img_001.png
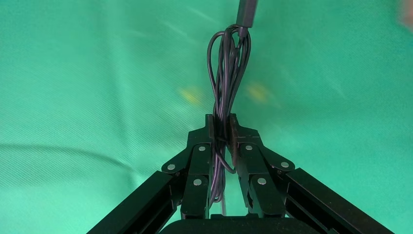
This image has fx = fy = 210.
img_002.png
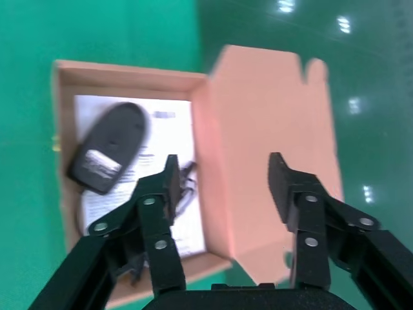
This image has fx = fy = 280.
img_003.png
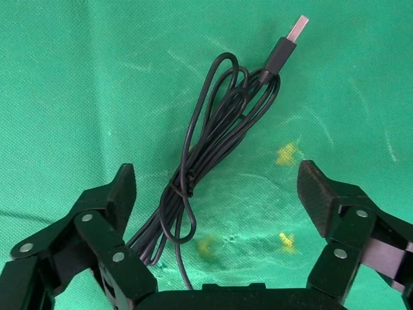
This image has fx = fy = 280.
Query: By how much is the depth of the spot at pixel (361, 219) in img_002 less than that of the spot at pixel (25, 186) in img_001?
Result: 3.0in
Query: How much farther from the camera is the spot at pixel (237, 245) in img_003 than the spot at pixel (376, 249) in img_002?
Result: 2.8in
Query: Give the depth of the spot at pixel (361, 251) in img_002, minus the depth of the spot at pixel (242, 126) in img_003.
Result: -1.8in
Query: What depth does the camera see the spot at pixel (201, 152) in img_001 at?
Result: approximately 4.3in
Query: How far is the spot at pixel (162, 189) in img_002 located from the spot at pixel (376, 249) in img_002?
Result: approximately 3.2in
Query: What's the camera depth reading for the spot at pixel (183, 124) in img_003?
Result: approximately 5.8in
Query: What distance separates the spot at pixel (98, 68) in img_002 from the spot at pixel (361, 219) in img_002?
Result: approximately 11.4in
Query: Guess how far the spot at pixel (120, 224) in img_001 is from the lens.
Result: approximately 2.8in
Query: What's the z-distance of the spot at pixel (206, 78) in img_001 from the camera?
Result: approximately 7.0in
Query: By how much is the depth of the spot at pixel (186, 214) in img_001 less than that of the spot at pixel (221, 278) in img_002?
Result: 11.8in
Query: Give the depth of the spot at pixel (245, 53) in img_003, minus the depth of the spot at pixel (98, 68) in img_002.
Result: -6.2in
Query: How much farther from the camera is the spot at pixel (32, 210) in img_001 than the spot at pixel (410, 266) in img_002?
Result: 4.0in
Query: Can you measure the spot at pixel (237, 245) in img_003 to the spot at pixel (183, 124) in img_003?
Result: approximately 3.0in
